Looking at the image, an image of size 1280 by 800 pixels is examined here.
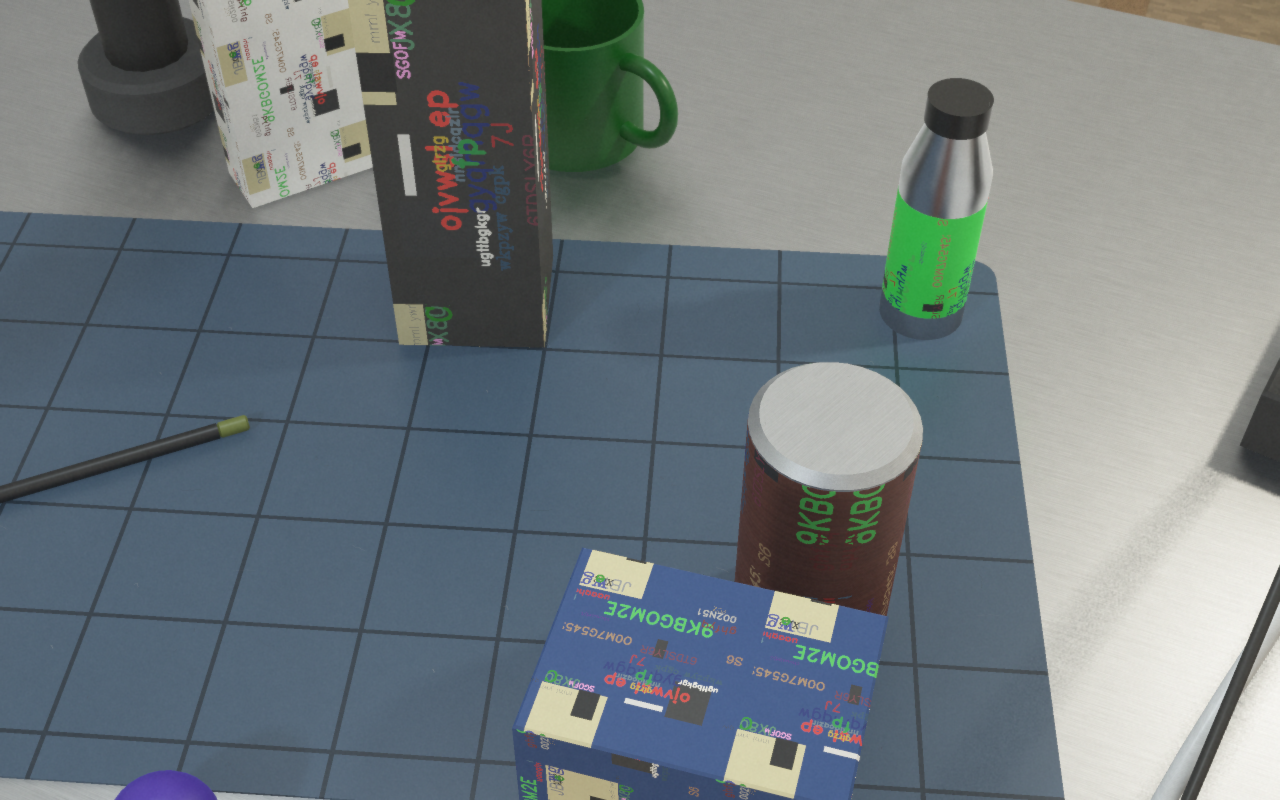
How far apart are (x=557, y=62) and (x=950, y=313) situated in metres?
0.248

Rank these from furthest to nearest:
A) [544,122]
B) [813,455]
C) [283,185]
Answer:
[283,185]
[544,122]
[813,455]

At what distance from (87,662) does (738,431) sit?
0.309 metres

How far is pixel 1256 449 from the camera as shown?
28.91 inches

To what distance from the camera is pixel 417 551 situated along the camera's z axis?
69.3 cm

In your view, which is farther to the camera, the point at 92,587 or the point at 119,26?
the point at 119,26

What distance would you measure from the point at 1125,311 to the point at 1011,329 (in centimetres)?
6.3

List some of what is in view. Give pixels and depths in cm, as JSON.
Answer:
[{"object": "bottle", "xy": [939, 213], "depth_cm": 72.9}, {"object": "can", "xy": [827, 485], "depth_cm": 56.4}]

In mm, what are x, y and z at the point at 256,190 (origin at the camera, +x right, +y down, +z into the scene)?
(-211, -115, 852)

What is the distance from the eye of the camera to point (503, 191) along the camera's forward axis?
0.710 metres

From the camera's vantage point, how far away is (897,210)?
0.750 meters

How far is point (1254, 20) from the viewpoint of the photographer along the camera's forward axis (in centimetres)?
245.0

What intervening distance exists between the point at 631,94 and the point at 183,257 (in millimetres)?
260

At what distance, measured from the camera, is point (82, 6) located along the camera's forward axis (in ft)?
3.278

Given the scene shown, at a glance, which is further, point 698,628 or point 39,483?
point 39,483

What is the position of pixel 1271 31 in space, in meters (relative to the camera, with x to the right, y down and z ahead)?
(0.989, -0.577, 2.429)

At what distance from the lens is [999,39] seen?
0.979 meters

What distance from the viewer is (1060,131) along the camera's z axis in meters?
0.912
